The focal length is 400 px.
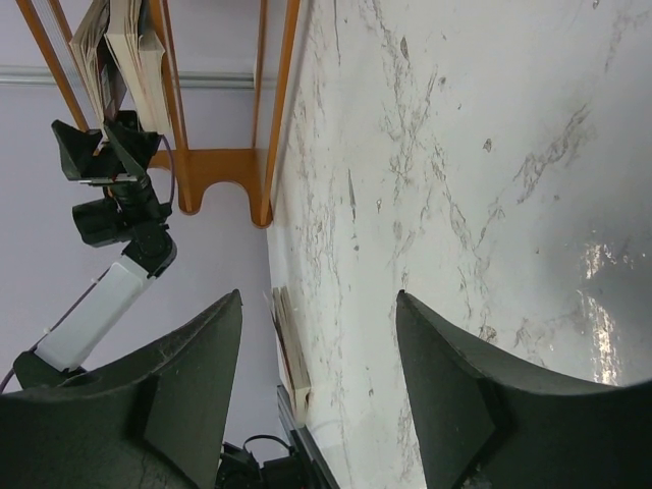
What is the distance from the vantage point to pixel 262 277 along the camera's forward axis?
934 mm

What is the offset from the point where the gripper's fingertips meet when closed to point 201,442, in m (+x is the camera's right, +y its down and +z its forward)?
(-0.029, 0.029, -0.050)

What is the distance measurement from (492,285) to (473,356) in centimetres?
9.3

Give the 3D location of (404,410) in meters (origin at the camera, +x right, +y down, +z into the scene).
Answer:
(0.054, 0.111, 0.266)

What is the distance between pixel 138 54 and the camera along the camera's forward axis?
1.351 feet

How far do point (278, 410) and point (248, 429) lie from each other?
3.19 inches

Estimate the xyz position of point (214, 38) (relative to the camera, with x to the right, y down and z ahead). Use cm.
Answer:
(-21.7, -41.1, 78.3)

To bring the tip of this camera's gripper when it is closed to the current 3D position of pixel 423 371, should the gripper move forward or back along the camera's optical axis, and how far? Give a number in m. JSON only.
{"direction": "back", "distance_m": 0.040}

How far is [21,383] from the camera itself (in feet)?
1.704

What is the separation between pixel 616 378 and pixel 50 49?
1.999 feet

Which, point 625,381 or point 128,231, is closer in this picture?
point 625,381

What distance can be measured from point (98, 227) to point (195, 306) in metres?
0.345

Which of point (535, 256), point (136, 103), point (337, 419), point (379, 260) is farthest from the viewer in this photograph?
point (136, 103)

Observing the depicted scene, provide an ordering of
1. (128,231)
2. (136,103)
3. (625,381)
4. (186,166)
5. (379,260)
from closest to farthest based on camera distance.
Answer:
1. (625,381)
2. (379,260)
3. (136,103)
4. (128,231)
5. (186,166)

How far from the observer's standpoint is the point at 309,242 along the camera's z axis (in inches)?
19.62

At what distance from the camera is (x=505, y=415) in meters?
0.060

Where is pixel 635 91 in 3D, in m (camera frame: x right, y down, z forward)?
(0.084, -0.042, 0.107)

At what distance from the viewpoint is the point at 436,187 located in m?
0.206

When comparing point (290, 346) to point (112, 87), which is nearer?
point (112, 87)

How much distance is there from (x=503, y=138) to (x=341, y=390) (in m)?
0.323

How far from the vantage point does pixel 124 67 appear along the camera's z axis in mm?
422

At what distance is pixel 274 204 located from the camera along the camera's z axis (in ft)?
2.445

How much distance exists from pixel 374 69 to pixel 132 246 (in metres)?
0.477

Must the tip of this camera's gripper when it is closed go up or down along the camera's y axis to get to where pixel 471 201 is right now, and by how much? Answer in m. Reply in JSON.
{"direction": "up", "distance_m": 0.041}

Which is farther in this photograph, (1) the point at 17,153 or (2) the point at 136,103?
(1) the point at 17,153

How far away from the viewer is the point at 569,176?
0.128m

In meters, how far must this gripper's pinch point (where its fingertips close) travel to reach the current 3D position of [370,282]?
0.163
